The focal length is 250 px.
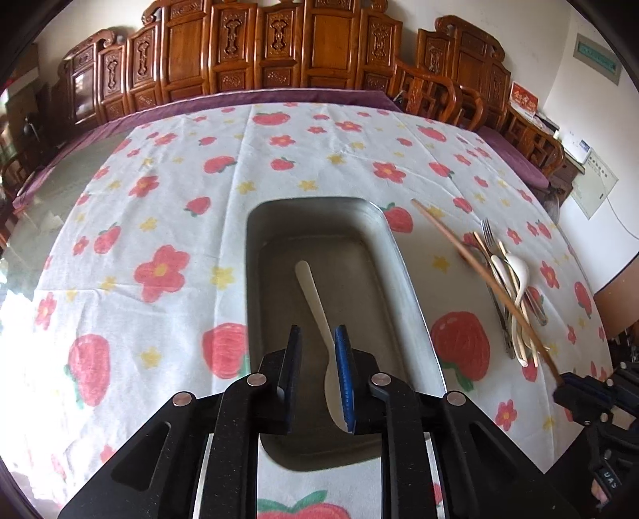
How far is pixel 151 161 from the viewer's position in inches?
13.18

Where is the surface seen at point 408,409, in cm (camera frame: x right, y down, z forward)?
(2.7, 4.2, 6.3)

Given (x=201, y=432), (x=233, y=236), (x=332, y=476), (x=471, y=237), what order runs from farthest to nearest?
1. (x=471, y=237)
2. (x=233, y=236)
3. (x=332, y=476)
4. (x=201, y=432)

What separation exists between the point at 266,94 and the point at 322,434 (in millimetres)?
1127

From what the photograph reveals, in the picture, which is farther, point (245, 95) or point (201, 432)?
point (245, 95)

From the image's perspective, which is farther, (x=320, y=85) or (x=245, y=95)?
(x=320, y=85)

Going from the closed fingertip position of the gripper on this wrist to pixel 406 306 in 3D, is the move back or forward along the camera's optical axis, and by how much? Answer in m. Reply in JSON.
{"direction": "forward", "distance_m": 0.054}

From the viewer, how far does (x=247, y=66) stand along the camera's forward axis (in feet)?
2.656

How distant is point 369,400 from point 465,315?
0.677ft

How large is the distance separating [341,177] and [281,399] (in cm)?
31.3

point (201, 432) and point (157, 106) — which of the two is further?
point (157, 106)

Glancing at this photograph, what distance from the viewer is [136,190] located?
290mm

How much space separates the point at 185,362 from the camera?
0.177 m

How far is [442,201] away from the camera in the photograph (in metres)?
0.329

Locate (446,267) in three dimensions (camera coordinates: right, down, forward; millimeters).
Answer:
(149, -5, 259)

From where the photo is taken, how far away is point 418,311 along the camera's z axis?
0.540ft

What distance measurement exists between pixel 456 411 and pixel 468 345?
0.609 feet

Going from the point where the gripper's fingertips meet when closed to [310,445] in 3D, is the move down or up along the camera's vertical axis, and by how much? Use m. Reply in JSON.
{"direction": "down", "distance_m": 0.097}

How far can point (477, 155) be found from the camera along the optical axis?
0.471 meters

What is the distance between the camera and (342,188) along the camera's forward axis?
12.40 inches

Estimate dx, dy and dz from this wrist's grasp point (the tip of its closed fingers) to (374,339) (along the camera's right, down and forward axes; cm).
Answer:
(4.9, 2.5, 7.5)

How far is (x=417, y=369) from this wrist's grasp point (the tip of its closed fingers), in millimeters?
97

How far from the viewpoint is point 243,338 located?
0.643 feet

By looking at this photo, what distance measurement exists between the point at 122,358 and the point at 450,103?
974mm

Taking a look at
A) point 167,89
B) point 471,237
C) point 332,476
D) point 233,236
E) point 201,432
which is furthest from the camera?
point 167,89

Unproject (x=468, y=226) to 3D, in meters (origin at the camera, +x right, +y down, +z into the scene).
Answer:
(0.217, -0.066, 0.306)

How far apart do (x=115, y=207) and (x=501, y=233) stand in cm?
60.6
